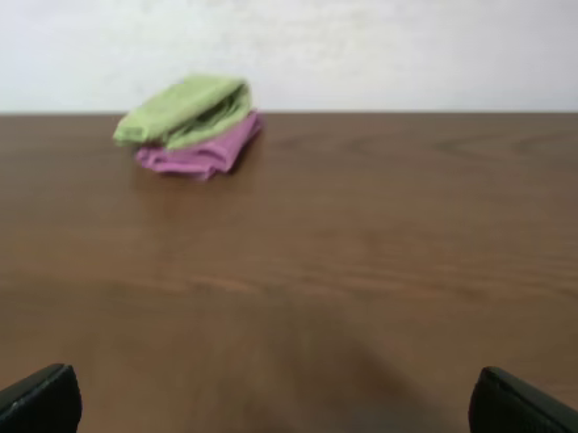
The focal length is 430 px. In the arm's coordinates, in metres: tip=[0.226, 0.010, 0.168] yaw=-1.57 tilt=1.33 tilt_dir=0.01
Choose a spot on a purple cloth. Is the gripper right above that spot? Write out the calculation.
Purple cloth: at (202, 159)
Spot straight below the gripper: below the picture
Error right in the picture ≈ -0.084 m
Error up in the picture ≈ 0.371 m
Picture right, in the arm's axes = (cos(yaw), sin(yaw)) = (cos(-1.57), sin(-1.57)) = (0.001, -1.000)
Picture up, in the arm's axes = (-sin(yaw), cos(yaw)) = (1.000, 0.001)
Move = error right × picture right + error up × picture up = -0.084 × (0.001, -1.000) + 0.371 × (1.000, 0.001) = (0.371, 0.084) m
Target = tip + move = (0.226, 0.010) + (0.371, 0.084) = (0.597, 0.094) m
Distance to move = √(0.371² + 0.084²) = 0.380 m
Lined up (within 0.02 m)? 0.380 ≥ 0.02, so no
